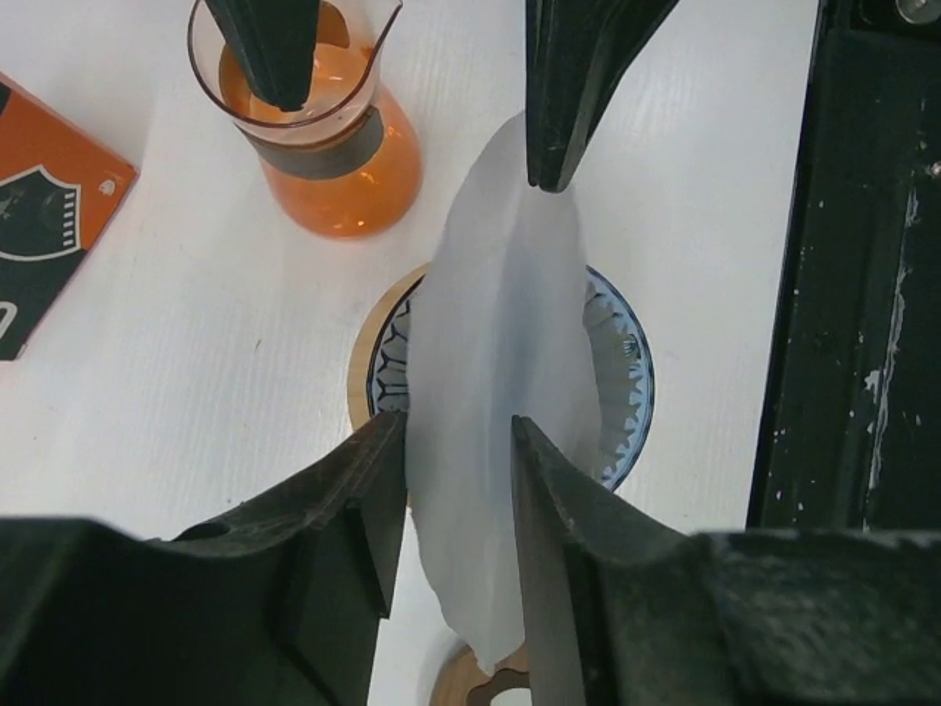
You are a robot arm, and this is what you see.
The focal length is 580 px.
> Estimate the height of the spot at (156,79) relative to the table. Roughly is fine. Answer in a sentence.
Relative to the table, the height of the spot at (156,79) is 0 cm.
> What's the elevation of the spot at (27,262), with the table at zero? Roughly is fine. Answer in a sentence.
The spot at (27,262) is 3 cm above the table.
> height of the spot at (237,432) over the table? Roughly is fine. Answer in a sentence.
Measured up from the table, the spot at (237,432) is at 0 cm.
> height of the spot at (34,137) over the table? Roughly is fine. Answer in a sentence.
Measured up from the table, the spot at (34,137) is at 7 cm.
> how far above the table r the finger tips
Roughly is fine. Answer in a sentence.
The fingertips are 19 cm off the table.
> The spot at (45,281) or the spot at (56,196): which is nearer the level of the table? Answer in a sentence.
Of the spot at (45,281) and the spot at (56,196), the spot at (45,281) is lower.
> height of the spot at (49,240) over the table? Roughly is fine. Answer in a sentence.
Measured up from the table, the spot at (49,240) is at 3 cm.
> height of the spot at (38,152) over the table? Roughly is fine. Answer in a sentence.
Relative to the table, the height of the spot at (38,152) is 7 cm.
